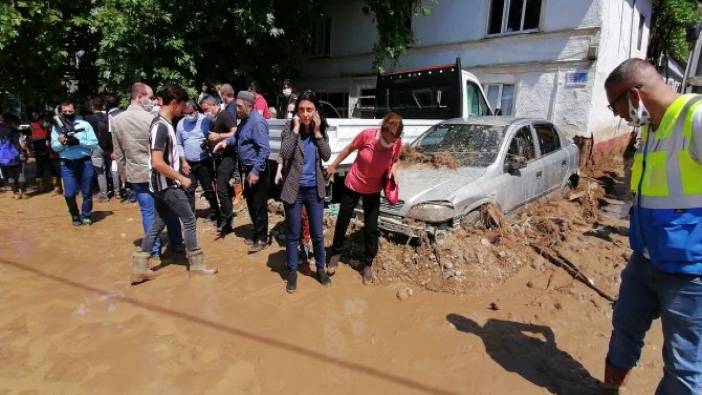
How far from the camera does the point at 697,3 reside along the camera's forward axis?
14.2 metres

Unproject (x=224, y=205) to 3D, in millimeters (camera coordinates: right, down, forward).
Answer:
(-1656, 105, 5363)

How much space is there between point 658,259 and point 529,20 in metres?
10.1

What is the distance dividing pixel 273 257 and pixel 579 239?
3716 millimetres

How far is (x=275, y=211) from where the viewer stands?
20.3 feet

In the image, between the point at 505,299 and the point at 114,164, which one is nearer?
the point at 505,299

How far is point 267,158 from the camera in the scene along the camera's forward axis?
471 cm

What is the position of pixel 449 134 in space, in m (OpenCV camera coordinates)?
(1.36, -0.87, 5.64)

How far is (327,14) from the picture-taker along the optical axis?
49.2 feet

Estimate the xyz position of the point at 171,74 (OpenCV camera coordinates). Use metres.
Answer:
(-3.99, -2.73, 9.10)

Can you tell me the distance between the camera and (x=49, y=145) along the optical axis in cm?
796

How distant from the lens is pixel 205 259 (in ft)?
15.8

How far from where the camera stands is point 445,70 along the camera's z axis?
7.21m

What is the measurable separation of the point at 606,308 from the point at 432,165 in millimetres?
2378

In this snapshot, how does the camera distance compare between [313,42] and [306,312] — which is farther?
[313,42]

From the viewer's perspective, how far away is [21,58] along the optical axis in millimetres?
8062

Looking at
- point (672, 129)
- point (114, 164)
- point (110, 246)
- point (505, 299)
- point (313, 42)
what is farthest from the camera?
point (313, 42)

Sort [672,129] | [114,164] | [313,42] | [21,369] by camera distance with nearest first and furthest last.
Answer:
[672,129]
[21,369]
[114,164]
[313,42]

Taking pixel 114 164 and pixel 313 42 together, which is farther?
pixel 313 42

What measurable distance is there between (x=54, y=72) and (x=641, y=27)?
15684mm

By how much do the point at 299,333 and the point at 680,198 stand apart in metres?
2.65

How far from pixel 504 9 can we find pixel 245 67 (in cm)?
693

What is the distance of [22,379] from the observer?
273cm
